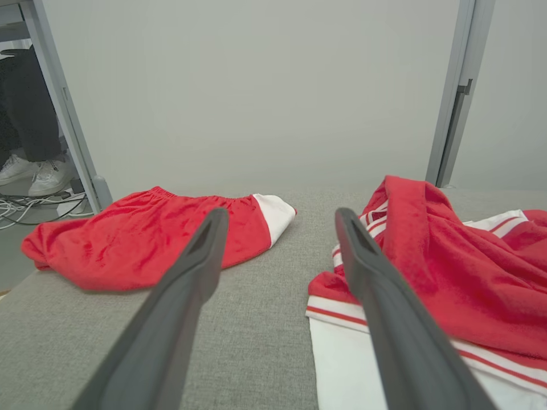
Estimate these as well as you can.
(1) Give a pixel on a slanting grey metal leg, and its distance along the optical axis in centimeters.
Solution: <61, 102>, 80.2 cm
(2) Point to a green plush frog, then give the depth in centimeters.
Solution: I can't tell, because I don't see any green plush frog.
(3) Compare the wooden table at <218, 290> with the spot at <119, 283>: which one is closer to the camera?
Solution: I can't tell, because I don't see any wooden table.
